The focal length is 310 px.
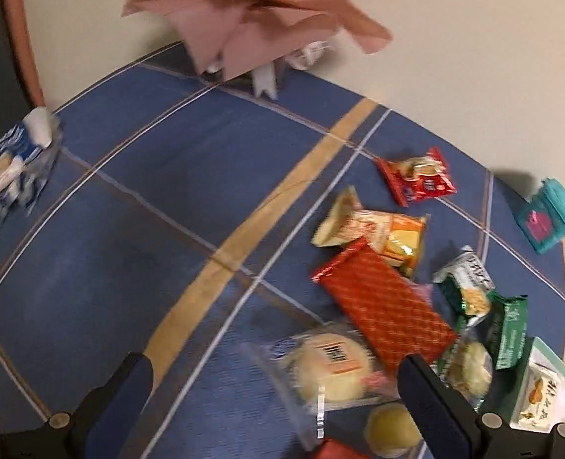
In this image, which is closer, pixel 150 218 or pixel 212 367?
pixel 212 367

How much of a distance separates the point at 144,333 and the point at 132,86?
40.1cm

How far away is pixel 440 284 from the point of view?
27.6 centimetres

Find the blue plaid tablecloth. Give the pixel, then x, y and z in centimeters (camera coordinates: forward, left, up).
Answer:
(116, 248), at (25.5, 15.5, -1.3)

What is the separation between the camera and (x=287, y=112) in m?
0.41

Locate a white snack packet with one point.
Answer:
[538,394]

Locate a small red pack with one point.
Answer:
(419, 177)

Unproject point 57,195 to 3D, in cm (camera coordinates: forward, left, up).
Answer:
(28.1, 25.5, 4.8)

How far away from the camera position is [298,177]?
1.095 ft

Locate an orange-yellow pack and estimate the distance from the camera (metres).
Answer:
[374,233], 0.263 metres

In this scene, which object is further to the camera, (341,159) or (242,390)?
(341,159)

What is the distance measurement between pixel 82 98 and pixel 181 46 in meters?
0.23

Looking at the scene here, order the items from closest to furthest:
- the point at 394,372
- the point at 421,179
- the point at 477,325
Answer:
the point at 394,372 < the point at 477,325 < the point at 421,179

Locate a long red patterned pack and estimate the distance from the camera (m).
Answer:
(384, 310), 0.221 m

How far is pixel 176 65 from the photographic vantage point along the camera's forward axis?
0.47 meters

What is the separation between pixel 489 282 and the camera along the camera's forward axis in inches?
10.37

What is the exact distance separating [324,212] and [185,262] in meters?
0.14

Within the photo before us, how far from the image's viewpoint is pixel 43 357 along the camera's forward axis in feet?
0.61

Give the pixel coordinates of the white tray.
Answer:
[548,362]

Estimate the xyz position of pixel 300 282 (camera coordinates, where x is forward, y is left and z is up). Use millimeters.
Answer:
(262, -16, -46)

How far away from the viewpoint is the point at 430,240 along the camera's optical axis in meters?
0.31

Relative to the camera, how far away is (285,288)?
256 mm

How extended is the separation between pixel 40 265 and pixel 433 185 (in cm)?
43.5
